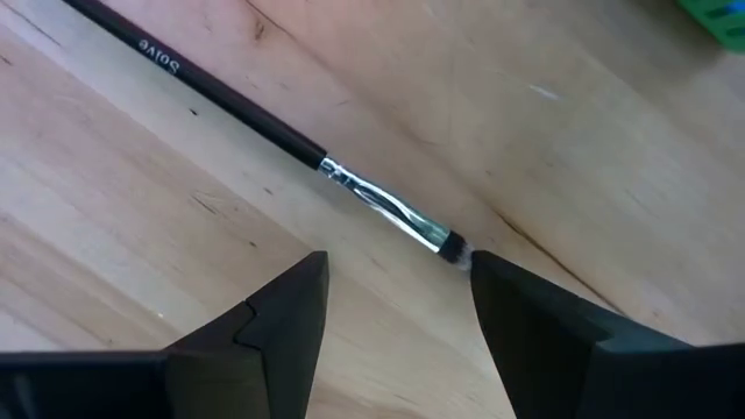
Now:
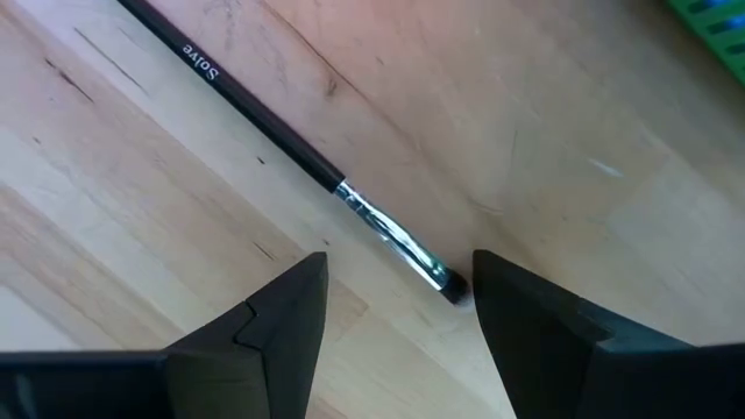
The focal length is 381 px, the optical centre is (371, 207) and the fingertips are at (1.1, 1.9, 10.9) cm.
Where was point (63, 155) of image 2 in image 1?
out of view
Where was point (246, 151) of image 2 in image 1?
[177, 104]
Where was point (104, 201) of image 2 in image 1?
[34, 169]
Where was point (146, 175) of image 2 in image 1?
[75, 137]
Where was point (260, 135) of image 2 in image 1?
[203, 99]
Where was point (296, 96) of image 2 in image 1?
[224, 44]
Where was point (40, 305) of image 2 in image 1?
out of view
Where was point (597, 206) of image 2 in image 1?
[540, 133]
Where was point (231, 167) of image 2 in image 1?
[160, 119]
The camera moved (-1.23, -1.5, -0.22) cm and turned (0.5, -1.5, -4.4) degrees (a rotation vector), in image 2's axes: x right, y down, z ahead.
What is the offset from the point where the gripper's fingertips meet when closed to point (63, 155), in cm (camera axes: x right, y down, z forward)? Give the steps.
Same point in image 1: out of view, so can't triangulate
Depth ~ 10.7 cm
Right of the camera ~ -8.8 cm
Down from the camera ~ -1.5 cm
From the fingertips = (right, down, depth) - fingertips = (-8.8, -1.5, 10.7) - (1.1, 1.9, 10.9) = (-9.9, -3.4, -0.2) cm
Between the fingers? no
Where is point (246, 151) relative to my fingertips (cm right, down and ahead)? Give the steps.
Same point in image 1: (177, 104)
Lens distortion: small
Without the rotation = (177, 104) rotated by (-0.5, 1.5, 4.4) degrees = (198, 95)
Parallax in y = 95 - 151 = -56 px
Pixels from centre = 95 - 207 = -112 px
Depth = (focal length * move down - pixels from centre * move ahead) / parallax = (381 * (-1.5) - (-112) * (-0.22)) / (-56) = (-571.5 - 24.64) / (-56) = -596.14 / (-56) = 10.6 cm
Right of the camera = (x - centre x) * depth / focal length = (246 - 371) * 10.6 / 381 = -3.5 cm
Down from the camera = (y - centre y) * depth / focal length = (151 - 207) * 10.6 / 381 = -1.6 cm
From the fingertips = (right, down, depth) - fingertips = (-3.5, -1.6, 10.6) - (1.1, 1.9, 10.9) = (-4.6, -3.5, -0.3) cm
Between the fingers? no
